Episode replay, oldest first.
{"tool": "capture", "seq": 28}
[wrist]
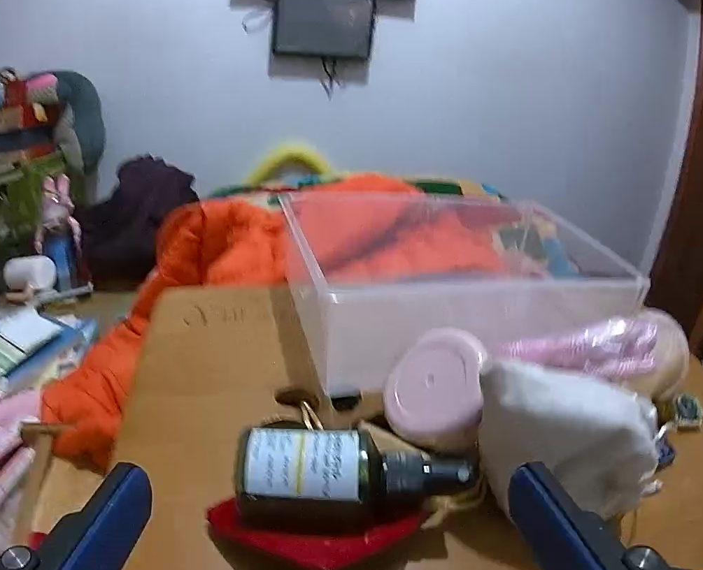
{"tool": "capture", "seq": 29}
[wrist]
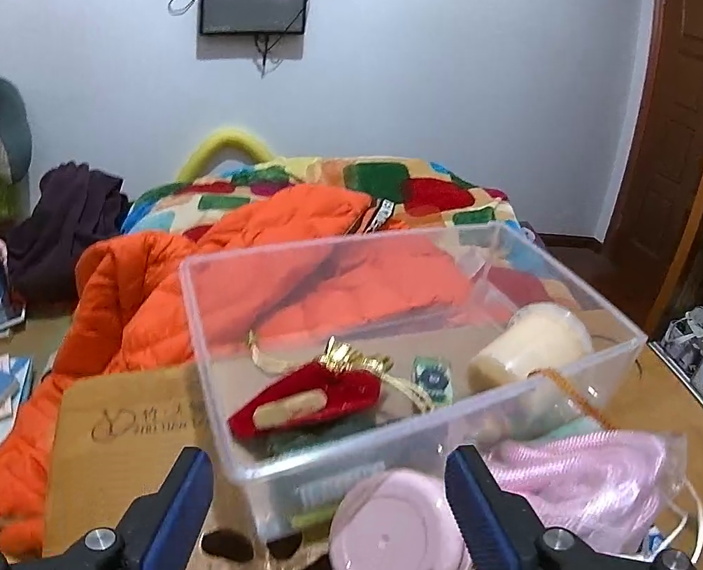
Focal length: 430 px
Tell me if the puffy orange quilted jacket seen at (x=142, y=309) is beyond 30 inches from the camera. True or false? false
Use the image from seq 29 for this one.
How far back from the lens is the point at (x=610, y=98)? Approximately 77.6 inches.
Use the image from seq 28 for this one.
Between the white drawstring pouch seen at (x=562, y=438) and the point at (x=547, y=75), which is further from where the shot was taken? The point at (x=547, y=75) is further away.
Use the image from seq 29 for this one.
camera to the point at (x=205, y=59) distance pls Roughly 57.9 inches from the viewpoint.
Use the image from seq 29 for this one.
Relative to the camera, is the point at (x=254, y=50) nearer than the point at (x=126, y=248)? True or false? false
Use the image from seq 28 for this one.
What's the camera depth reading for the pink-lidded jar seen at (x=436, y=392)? 7.8 inches or so.
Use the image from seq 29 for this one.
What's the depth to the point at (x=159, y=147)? Around 62.6 inches.
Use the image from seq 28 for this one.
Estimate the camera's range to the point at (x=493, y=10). 63.3 inches, roughly.
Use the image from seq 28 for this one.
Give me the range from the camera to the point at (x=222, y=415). Depth: 8.9 inches.
